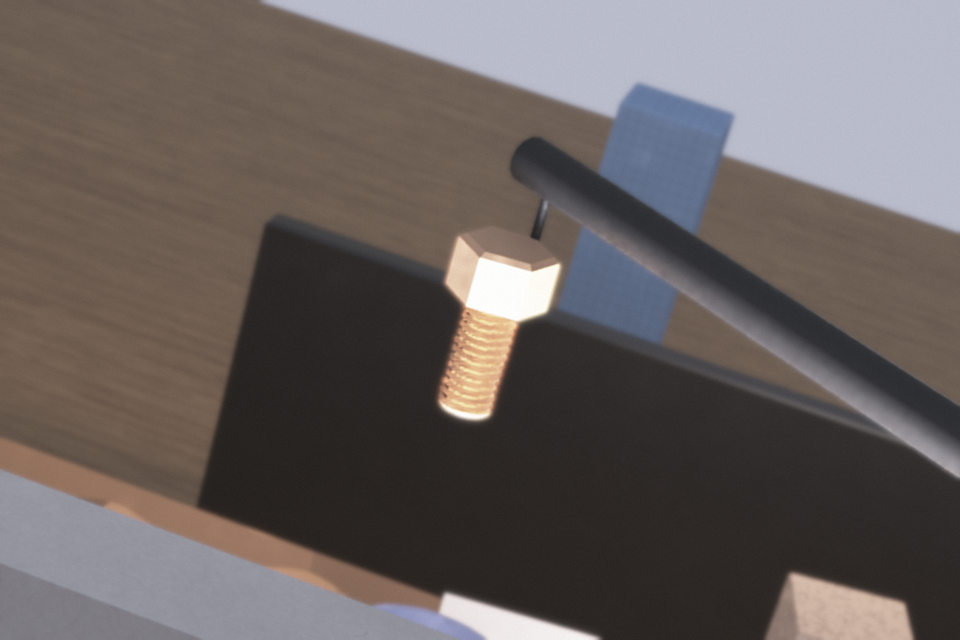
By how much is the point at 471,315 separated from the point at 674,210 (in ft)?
10.66

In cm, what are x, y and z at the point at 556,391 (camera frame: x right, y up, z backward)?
(8.4, -7.8, -239.2)

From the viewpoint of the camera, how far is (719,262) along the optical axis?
16.33 inches

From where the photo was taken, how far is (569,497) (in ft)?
7.97

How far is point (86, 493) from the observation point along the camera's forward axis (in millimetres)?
1185

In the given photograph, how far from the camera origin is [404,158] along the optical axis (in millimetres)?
4847

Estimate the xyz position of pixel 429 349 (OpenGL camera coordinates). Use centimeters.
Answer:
(-5.6, -3.3, -241.3)

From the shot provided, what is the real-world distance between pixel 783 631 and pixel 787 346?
0.75m

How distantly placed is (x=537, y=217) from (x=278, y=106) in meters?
4.54

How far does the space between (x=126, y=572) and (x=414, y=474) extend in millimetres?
2215

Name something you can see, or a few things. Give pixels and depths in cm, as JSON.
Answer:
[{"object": "bolt", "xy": [493, 304], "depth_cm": 44.5}]

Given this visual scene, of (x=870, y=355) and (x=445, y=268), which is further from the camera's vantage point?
(x=445, y=268)

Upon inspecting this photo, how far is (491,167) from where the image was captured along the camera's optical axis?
194.87 inches

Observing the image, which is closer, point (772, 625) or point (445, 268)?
point (772, 625)

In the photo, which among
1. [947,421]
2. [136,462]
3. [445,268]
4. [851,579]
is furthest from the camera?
[445,268]

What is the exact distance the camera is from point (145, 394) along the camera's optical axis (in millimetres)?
3457

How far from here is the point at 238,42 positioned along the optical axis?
5317 millimetres

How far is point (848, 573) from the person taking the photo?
7.796ft
